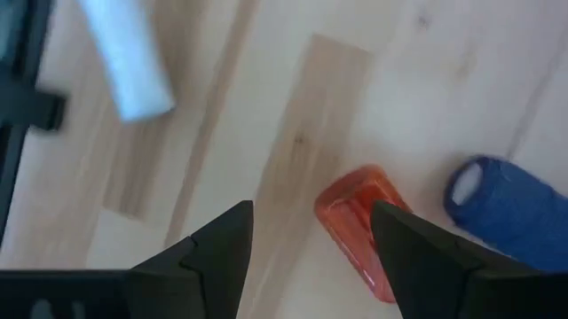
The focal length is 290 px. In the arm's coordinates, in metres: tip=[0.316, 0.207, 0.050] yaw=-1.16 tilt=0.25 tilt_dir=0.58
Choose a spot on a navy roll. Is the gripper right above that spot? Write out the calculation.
Navy roll: pixel (505, 208)
Spot straight below the gripper: (307, 181)
Error right in the picture ~ 0.093 m
Error up in the picture ~ -0.005 m
Picture right, in the arm's axes = (cos(yaw), sin(yaw)) = (cos(-1.16), sin(-1.16)) = (0.399, -0.917)
Picture up, in the arm's axes = (-sin(yaw), cos(yaw)) = (0.917, 0.399)
Move = error right * picture right + error up * picture up = 0.093 * (0.399, -0.917) + (-0.005) * (0.917, 0.399) = (0.033, -0.087) m
Target = tip + move = (0.316, 0.207) + (0.033, -0.087) = (0.349, 0.120) m
Length of the move = sqrt(0.033**2 + (-0.087)**2) = 0.093 m
Lined up (within 0.02 m)? 0.093 >= 0.02, so no
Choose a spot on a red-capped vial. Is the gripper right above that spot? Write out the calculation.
Red-capped vial: pixel (359, 225)
Spot straight below the gripper: (307, 181)
Error right in the picture ~ 0.026 m
Error up in the picture ~ -0.018 m
Picture right, in the arm's axes = (cos(yaw), sin(yaw)) = (cos(-1.16), sin(-1.16)) = (0.399, -0.917)
Picture up, in the arm's axes = (-sin(yaw), cos(yaw)) = (0.917, 0.399)
Move = error right * picture right + error up * picture up = 0.026 * (0.399, -0.917) + (-0.018) * (0.917, 0.399) = (-0.006, -0.031) m
Target = tip + move = (0.316, 0.207) + (-0.006, -0.031) = (0.310, 0.176) m
Length of the move = sqrt((-0.006)**2 + (-0.031)**2) = 0.032 m
Lined up (within 0.02 m)? 0.032 >= 0.02, so no
